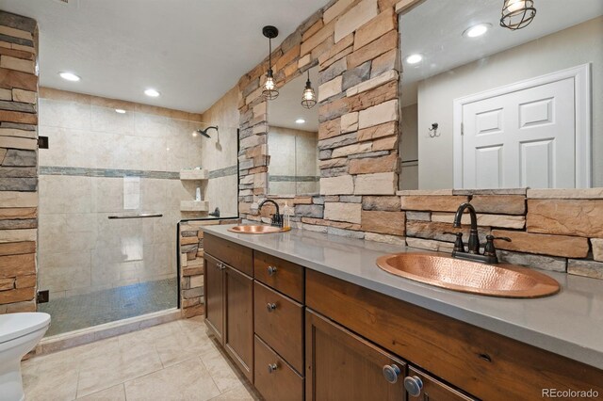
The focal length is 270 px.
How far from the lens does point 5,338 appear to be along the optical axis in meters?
1.25

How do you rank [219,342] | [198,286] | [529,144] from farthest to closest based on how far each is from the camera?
[198,286], [219,342], [529,144]

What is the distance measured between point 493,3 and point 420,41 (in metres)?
0.31

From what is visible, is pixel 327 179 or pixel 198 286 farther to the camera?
pixel 198 286

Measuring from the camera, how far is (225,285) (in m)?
1.85

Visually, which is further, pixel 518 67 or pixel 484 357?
pixel 518 67

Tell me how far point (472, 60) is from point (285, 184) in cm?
151

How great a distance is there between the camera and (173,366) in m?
1.88

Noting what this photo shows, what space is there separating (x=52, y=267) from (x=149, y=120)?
193 cm

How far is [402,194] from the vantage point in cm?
135

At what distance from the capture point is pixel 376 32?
1.47 meters

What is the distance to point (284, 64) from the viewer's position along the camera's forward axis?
2.27 m

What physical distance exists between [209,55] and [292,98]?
93cm

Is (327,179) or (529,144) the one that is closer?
(529,144)

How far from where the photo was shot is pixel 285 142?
7.54ft

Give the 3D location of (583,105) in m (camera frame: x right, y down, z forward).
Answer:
(0.95, -0.32, 0.89)

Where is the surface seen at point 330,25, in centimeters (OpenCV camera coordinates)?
(19, -118, 179)

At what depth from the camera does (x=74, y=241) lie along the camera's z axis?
110 inches

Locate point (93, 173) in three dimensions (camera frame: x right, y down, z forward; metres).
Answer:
(-2.24, -0.29, 2.86)

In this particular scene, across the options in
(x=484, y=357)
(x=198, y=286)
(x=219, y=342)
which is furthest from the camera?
(x=198, y=286)

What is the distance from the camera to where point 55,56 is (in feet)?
7.89

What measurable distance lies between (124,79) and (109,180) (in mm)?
1102

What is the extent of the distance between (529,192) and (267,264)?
114 cm
